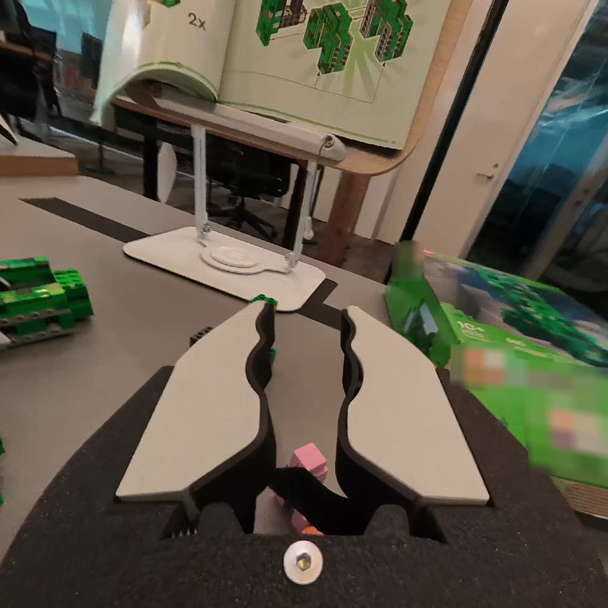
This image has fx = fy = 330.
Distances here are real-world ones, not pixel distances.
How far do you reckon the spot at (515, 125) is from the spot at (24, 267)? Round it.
It comes to 381 cm.

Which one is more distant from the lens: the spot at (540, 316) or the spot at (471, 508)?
That would be the spot at (540, 316).

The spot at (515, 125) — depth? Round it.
Roughly 307 cm.

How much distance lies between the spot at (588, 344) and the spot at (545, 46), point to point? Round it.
About 369 cm.

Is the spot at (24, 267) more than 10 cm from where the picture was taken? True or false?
true

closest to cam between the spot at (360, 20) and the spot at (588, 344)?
Closer: the spot at (588, 344)

